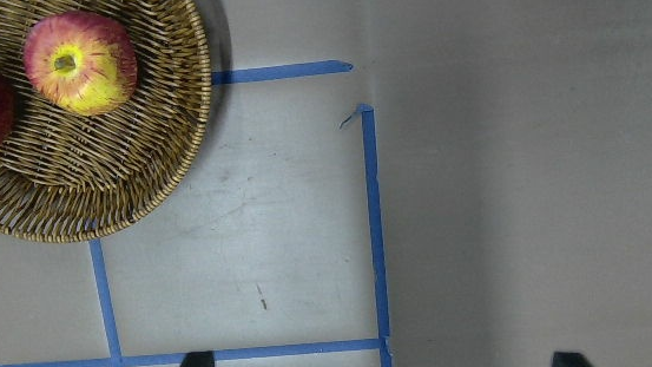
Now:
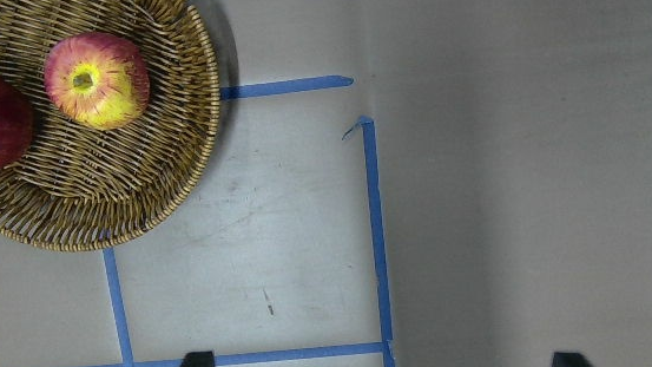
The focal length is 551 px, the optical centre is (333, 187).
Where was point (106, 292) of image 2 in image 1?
[93, 284]
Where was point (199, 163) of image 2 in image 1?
[189, 151]
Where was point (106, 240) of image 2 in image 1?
[91, 231]
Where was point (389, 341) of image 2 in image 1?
[386, 338]
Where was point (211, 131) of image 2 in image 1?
[202, 118]
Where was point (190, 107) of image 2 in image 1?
[180, 93]
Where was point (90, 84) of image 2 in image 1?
[72, 67]
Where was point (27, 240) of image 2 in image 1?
[8, 230]
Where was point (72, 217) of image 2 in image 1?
[56, 207]
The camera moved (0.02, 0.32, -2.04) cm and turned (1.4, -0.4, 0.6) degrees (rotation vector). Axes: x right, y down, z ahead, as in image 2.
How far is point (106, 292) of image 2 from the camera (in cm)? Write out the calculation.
Same point in image 1: (93, 284)
Lens distortion: small
With the camera's turn undone = (93, 284) rotated by (-1.4, 0.4, -0.6) degrees = (98, 300)
Disparity in x = 98 − 106 = -8 px, too small to triangulate
Depth ≈ 49.4 cm
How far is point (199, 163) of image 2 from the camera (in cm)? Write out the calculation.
Same point in image 1: (189, 151)
Lens distortion: small
With the camera's turn undone = (189, 151) rotated by (-1.4, 0.4, -0.6) degrees = (193, 166)
Disparity in x = 193 − 199 = -6 px, too small to triangulate
Depth ≈ 42.7 cm
